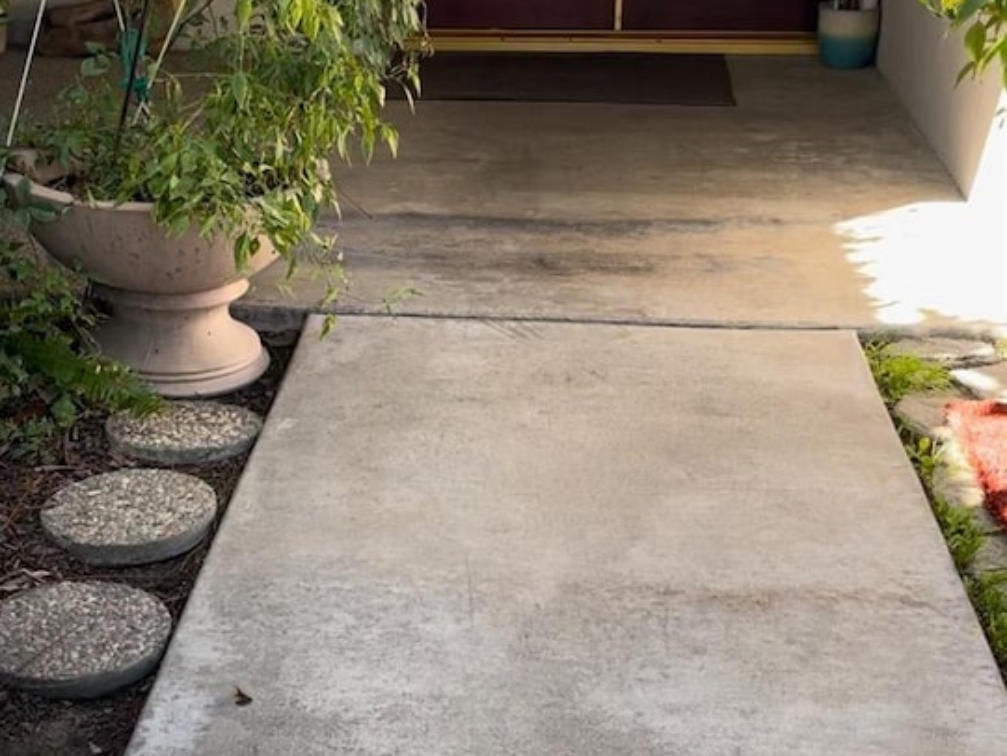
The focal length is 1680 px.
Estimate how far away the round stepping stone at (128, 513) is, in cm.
296.9
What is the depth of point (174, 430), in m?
3.30
